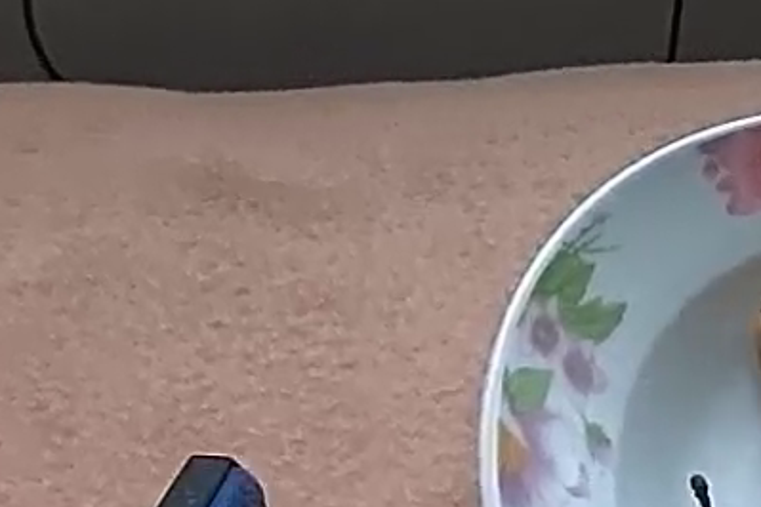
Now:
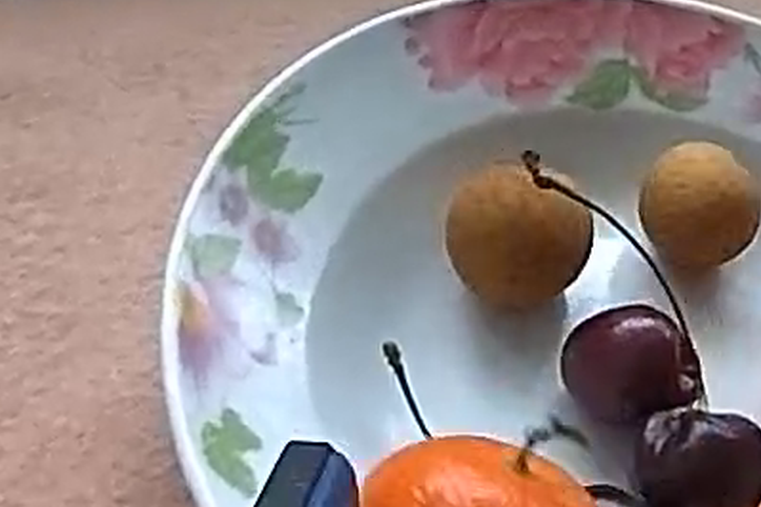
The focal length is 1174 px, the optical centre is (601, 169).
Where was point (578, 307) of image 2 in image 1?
out of view
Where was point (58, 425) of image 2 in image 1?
out of view
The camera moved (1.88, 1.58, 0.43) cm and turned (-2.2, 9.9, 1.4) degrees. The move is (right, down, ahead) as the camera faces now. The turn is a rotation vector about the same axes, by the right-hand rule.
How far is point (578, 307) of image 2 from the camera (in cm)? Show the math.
Match in image 1: out of view, so can't triangulate
Depth by eye ~ 22.7 cm
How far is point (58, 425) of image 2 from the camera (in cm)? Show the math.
Match in image 1: out of view, so can't triangulate
Depth by eye ~ 18.3 cm
